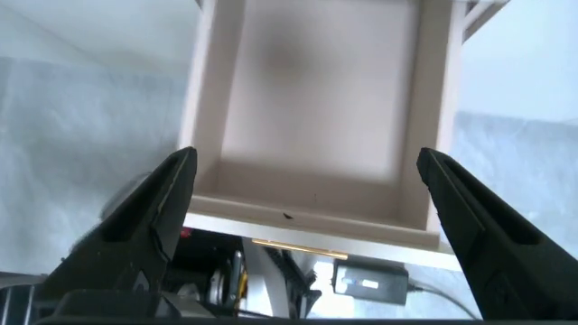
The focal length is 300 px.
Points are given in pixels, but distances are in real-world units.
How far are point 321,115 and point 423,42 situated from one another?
20.1 cm

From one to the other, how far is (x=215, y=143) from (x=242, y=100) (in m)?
0.098

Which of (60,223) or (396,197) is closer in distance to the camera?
(396,197)

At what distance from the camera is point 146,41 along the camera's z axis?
1.823ft

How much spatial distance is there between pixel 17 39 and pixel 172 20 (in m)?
0.438

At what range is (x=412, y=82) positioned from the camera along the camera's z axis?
1.667 feet

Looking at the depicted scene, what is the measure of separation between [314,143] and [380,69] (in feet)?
0.574

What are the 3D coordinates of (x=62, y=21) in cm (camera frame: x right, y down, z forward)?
(-39.5, -24.5, 51.2)

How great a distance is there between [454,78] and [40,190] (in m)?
1.174

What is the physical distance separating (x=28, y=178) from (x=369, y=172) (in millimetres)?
1068

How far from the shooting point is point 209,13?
409 millimetres

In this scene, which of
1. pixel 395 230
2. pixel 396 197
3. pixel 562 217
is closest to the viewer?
pixel 395 230

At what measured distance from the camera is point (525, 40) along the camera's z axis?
15.61 inches

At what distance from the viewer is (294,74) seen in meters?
0.538

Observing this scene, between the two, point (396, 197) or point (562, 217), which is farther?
point (562, 217)

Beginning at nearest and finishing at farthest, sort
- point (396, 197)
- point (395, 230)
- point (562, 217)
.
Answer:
point (395, 230)
point (396, 197)
point (562, 217)

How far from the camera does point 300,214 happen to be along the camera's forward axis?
1.266ft

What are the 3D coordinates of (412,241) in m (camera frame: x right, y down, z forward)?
(0.152, 0.098, 0.360)

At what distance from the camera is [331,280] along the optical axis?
809mm

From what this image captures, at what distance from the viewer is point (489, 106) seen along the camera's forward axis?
73.0cm

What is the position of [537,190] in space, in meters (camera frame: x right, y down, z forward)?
(0.697, 0.083, 0.819)

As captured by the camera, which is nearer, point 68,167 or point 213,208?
point 213,208

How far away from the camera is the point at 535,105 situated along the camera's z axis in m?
0.683
